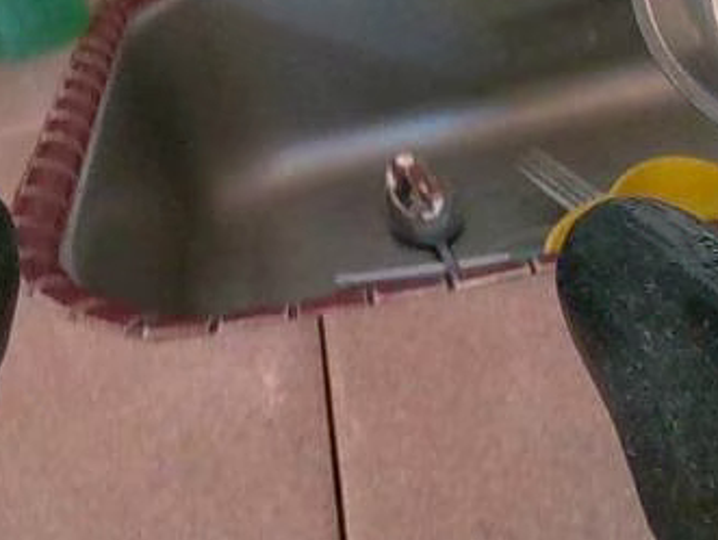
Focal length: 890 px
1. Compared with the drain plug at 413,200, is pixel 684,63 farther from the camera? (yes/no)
No.
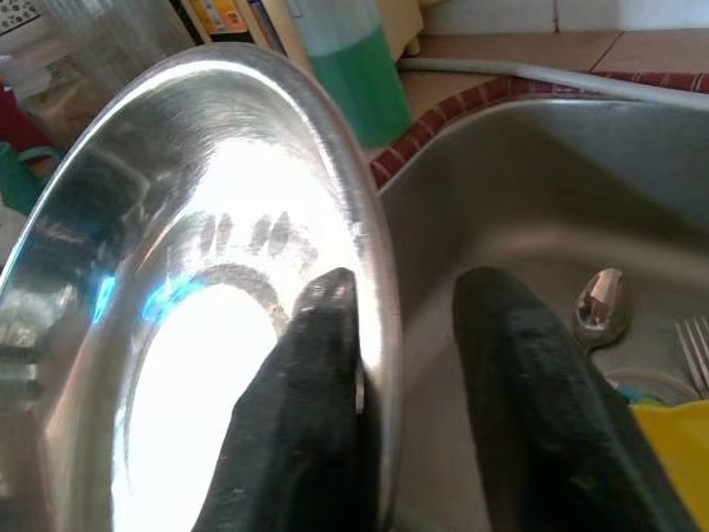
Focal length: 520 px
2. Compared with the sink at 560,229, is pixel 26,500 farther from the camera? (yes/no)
No.
